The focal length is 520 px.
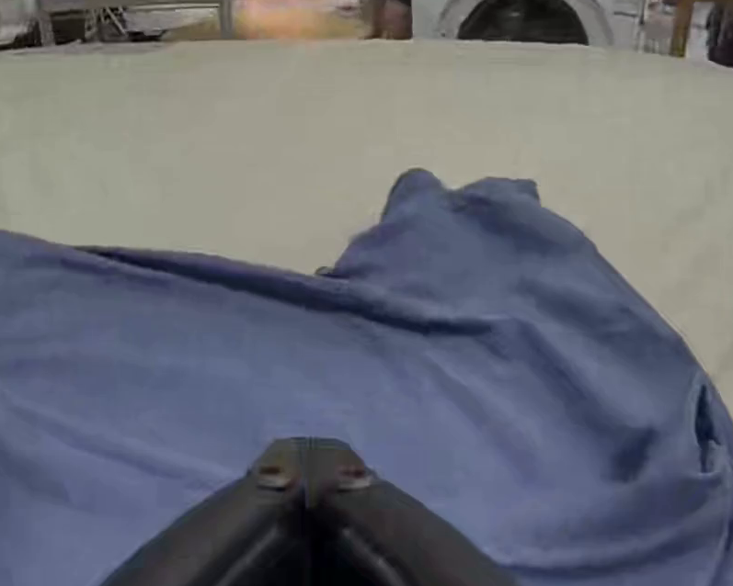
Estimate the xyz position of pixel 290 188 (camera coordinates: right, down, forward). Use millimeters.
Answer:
(-67, -92, 452)

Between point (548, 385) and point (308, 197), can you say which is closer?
point (548, 385)

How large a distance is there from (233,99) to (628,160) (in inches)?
19.69

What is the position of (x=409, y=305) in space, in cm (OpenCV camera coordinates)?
(2.5, 0.7, 30.4)

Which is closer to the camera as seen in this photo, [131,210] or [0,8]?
[131,210]

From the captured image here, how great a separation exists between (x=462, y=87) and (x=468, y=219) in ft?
1.33

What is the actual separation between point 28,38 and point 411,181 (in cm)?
373.8

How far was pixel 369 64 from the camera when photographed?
0.79 m

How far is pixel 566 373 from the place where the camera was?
10.40 inches

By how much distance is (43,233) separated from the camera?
388 mm

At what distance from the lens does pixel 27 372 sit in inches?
10.48

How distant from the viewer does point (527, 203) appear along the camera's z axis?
1.161ft

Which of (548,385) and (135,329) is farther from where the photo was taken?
(135,329)

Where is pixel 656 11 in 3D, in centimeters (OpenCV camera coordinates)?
(74.2, -65.8, 104.7)

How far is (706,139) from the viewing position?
0.55m

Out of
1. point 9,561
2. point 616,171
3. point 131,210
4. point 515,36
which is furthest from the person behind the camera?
point 515,36

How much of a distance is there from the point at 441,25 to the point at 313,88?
694 mm

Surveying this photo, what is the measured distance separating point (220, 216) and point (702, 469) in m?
0.38

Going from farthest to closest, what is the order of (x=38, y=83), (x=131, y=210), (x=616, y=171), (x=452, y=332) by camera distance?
(x=38, y=83) → (x=616, y=171) → (x=131, y=210) → (x=452, y=332)

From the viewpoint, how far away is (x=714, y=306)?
0.32 meters

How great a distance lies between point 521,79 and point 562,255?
1.620 feet

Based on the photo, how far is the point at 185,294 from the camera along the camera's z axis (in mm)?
322

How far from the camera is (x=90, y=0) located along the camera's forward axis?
1.12m
